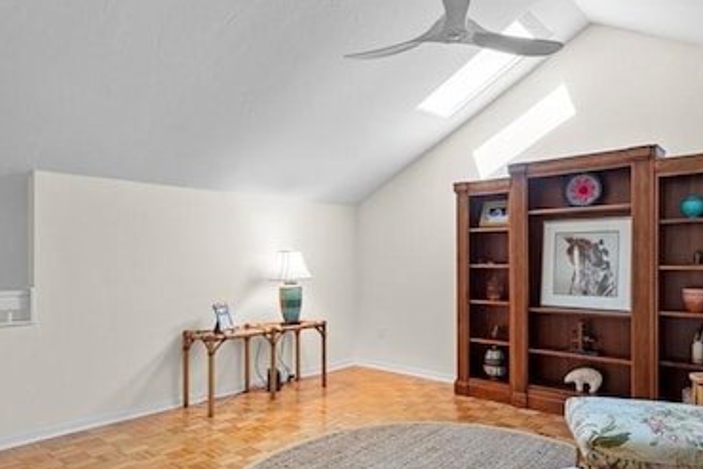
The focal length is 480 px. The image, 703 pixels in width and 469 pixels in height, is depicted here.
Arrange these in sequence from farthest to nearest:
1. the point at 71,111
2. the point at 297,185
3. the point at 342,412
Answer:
the point at 297,185
the point at 342,412
the point at 71,111

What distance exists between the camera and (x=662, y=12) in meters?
2.86

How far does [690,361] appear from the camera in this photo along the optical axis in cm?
298

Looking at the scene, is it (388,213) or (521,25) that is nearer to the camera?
(521,25)

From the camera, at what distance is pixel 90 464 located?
2.74 m

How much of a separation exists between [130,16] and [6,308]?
2016 millimetres

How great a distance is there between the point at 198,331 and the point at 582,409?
289 cm

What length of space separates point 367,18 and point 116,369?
9.64 feet

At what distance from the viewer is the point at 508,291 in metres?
3.93

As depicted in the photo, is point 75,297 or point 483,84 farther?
point 483,84

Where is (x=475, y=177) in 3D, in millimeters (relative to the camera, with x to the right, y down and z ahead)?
(1174, -512, 4361)

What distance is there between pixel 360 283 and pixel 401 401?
1.69 m

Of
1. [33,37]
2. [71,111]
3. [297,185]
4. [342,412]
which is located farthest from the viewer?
[297,185]

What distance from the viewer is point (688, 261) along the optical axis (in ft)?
10.2

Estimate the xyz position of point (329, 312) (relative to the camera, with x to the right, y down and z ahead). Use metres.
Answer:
(-0.20, 0.83, 4.95)

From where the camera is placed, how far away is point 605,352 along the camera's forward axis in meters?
3.45

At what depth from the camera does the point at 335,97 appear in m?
3.53

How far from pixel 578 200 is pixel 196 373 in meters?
3.30

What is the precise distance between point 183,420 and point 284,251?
1665 mm

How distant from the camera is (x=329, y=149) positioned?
4107 millimetres

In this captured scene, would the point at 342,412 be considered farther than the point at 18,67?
Yes

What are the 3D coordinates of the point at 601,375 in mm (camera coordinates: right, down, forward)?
(1903, 1073, 3388)

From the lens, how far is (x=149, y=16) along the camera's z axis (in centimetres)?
253
